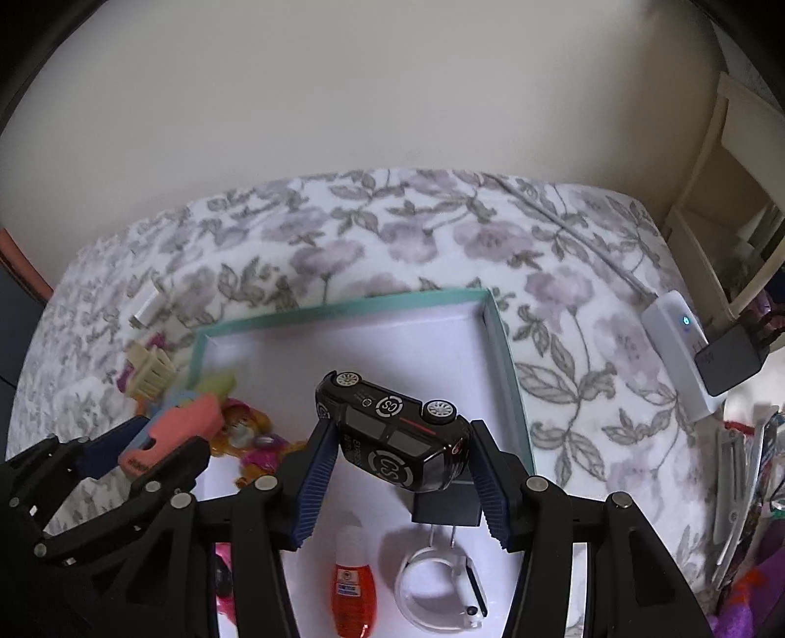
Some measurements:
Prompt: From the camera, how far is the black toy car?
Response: Looks like 9.8cm.

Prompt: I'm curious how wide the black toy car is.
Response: About 3.3cm across.

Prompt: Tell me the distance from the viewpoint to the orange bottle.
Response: 12.7cm, roughly.

